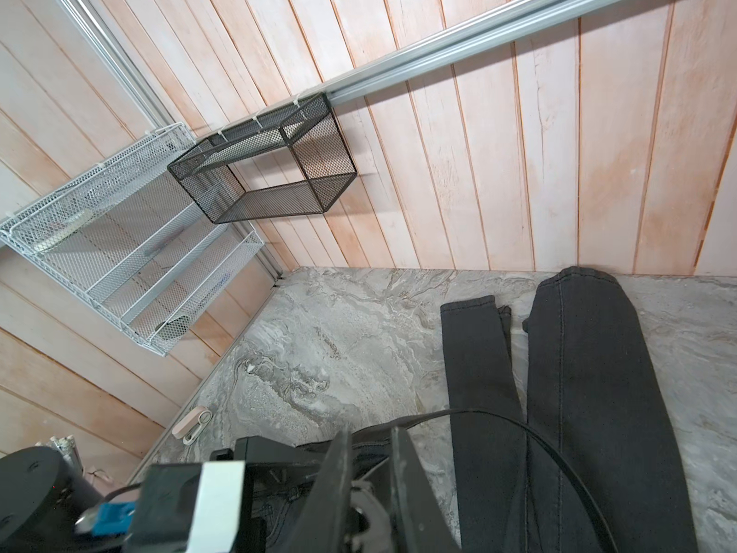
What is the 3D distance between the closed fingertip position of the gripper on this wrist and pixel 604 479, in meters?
0.357

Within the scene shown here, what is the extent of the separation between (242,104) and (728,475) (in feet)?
2.709

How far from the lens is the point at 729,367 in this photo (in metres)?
0.344

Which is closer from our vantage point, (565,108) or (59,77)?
(565,108)

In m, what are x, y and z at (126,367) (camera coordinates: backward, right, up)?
(-0.684, -0.525, -0.183)

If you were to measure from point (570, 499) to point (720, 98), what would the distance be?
0.418 meters

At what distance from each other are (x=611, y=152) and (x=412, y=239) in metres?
0.353

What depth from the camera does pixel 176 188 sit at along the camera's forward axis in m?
0.721

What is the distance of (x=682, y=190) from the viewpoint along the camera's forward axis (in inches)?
14.70

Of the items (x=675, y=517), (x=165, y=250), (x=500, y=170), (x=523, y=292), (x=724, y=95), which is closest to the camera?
(x=675, y=517)

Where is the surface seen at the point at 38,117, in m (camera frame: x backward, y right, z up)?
(-0.552, -0.582, 0.262)

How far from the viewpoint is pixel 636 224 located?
423mm

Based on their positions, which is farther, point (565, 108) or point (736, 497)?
point (565, 108)

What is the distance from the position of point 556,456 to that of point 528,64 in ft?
1.422

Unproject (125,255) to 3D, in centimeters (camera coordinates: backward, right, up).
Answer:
(-65.5, -50.5, 4.1)

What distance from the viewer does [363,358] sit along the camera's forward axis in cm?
59.4

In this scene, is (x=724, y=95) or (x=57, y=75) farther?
(x=57, y=75)

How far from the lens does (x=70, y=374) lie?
0.613 metres

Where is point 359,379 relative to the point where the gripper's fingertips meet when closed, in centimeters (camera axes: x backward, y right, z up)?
(-46.9, -2.0, -12.5)

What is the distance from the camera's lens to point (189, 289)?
737 millimetres

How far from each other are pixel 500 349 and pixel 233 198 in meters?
0.636

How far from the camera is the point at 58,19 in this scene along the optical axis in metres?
0.558

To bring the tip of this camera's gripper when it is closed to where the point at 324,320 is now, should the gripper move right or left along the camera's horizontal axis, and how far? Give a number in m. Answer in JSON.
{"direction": "left", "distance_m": 0.106}

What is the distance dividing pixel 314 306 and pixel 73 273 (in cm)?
46.1

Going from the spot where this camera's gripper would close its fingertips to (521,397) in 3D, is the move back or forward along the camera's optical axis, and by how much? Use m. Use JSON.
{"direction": "forward", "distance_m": 0.318}

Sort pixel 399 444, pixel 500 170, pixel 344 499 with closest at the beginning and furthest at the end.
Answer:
pixel 344 499 < pixel 399 444 < pixel 500 170

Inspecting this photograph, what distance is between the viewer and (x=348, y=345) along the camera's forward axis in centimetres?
63.3
